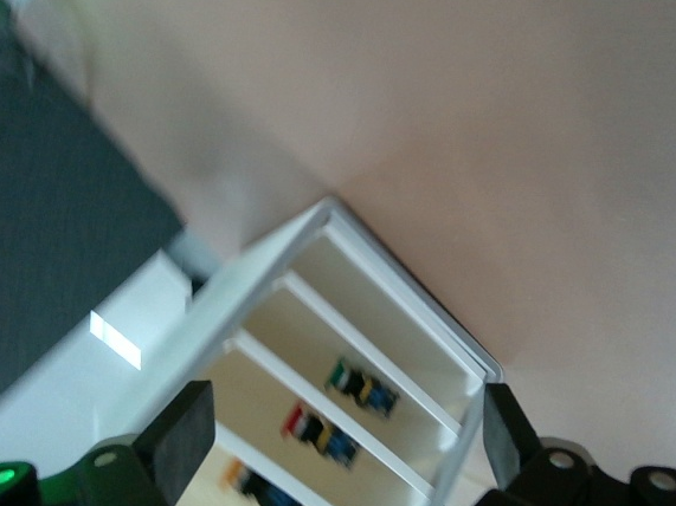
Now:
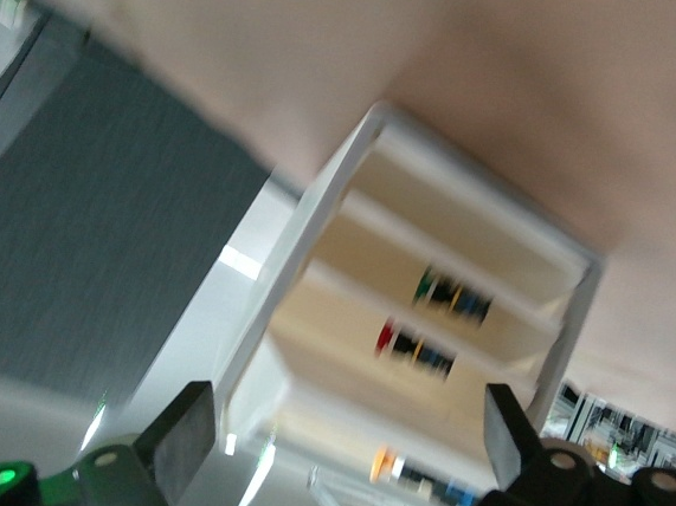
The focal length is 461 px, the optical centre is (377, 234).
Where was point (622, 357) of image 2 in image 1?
hidden
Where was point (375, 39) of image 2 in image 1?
[344, 144]
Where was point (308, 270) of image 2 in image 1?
[234, 337]
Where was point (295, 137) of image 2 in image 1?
[231, 212]
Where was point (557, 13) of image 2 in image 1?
[499, 159]
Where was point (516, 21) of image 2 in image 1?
[467, 157]
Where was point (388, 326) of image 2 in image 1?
[300, 409]
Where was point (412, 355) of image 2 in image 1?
[320, 441]
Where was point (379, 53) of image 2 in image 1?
[344, 156]
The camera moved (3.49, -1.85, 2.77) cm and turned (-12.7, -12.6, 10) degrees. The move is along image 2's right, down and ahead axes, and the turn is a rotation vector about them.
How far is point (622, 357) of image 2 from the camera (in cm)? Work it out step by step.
In image 1: hidden, so can't triangulate
Depth by eye ≈ 79.1 cm
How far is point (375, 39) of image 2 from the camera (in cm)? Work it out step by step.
In image 1: (344, 144)
Lens distortion: small
Without the rotation = (344, 144) rotated by (12.7, 12.6, -10) degrees = (421, 29)
Disparity in x = 421 - 375 = 46 px
Pixels from centre = 421 - 377 = 44 px
Depth = (focal length · move right - pixels from centre · move ahead) / disparity = (461 · 3.49 - 44 · 2.77) / 46 = (1608.89 - 121.88) / 46 = 1487.01 / 46 = 32.3 cm
